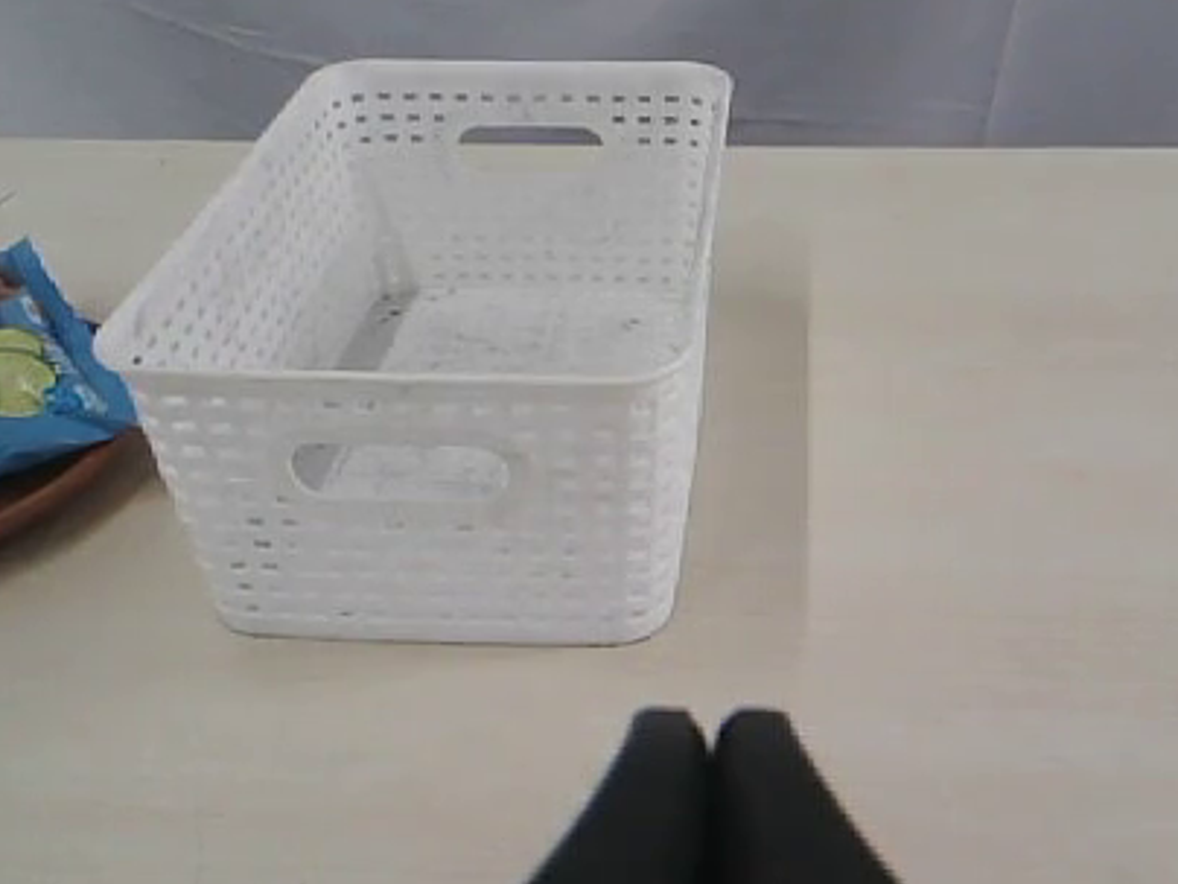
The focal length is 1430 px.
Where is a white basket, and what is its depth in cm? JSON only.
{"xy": [313, 342], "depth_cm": 49.1}
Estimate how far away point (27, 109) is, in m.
1.066
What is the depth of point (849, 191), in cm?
62.8
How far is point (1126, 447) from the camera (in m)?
0.462
